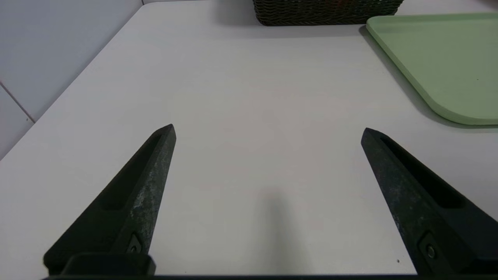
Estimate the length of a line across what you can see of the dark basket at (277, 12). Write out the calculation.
Actual span ≈ 23.0 cm
Opposite edges: (255, 12), (395, 12)
Span in the image = 395 - 255 = 140 px
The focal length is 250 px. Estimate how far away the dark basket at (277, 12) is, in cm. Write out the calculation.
Distance from the camera = focal length · actual span / span in the image = 250 · 23.0 / 140 = 41.1 cm
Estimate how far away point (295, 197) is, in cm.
20.2
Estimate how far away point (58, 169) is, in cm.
23.1
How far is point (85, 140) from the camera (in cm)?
25.6
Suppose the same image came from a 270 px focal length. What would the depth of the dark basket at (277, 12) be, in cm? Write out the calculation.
Distance from the camera = focal length · actual span / span in the image = 270 · 23.0 / 140 = 44.4 cm
